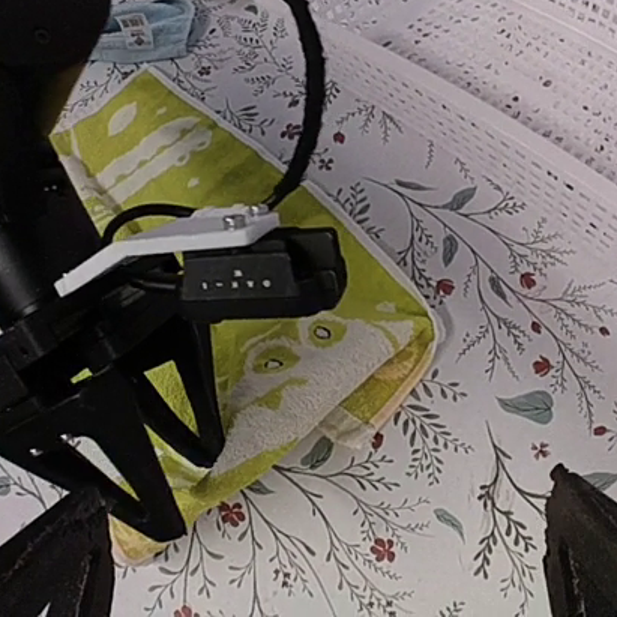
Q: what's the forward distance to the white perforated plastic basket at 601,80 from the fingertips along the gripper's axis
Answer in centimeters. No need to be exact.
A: Around 33 centimeters to go.
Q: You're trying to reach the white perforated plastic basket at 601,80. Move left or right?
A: Right for the white perforated plastic basket at 601,80.
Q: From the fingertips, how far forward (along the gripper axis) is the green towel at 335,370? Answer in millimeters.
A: The green towel at 335,370 is 140 millimeters ahead.
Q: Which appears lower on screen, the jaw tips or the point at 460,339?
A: In the picture, the jaw tips appear lower than the point at 460,339.
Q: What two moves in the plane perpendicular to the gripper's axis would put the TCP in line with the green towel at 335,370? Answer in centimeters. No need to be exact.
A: Aligning the claw with the green towel at 335,370 in the gripper's frame takes 1 centimeter to the right and 7 centimeters down.
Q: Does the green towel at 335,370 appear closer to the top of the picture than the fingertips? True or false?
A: True.
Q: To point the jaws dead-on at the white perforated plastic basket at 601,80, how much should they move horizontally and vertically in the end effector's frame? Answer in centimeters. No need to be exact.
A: Shift 23 centimeters to the right and 6 centimeters up.
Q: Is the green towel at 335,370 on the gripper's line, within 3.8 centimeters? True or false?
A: False.
